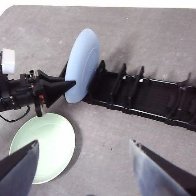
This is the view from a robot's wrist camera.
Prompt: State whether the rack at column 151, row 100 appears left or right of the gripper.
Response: right

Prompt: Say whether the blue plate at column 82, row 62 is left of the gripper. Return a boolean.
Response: true

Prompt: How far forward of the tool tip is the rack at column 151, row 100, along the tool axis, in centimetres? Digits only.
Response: 39.8

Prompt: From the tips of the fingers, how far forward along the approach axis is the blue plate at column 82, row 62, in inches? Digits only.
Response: 14.3

